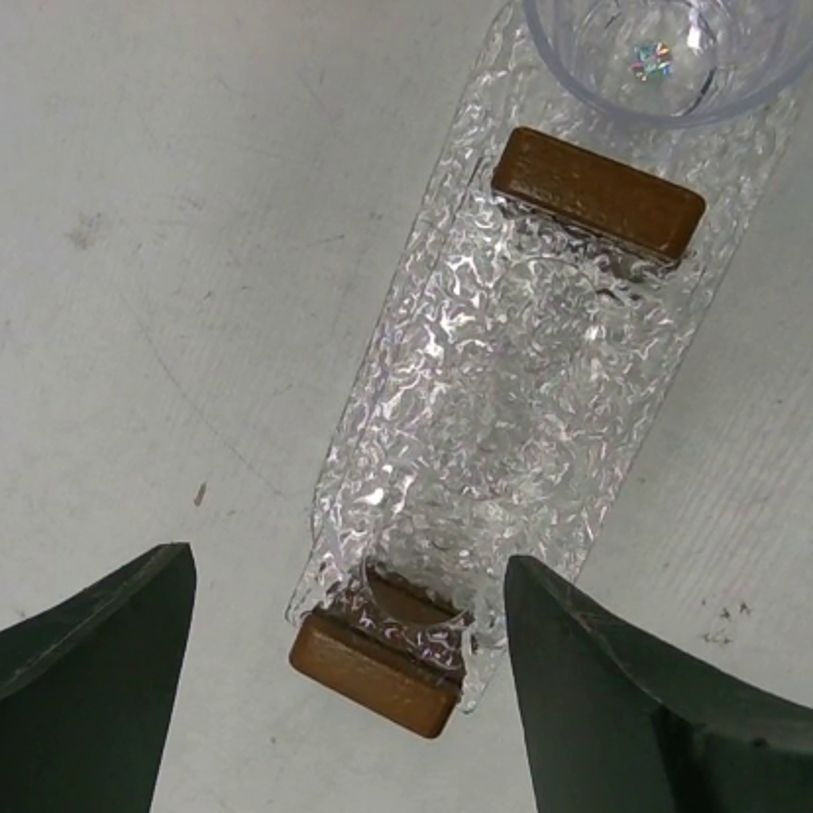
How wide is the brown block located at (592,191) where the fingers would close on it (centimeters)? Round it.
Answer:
about 2 cm
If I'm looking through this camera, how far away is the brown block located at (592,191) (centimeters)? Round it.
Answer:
about 22 cm
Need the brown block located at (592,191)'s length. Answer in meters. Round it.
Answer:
about 0.06 m
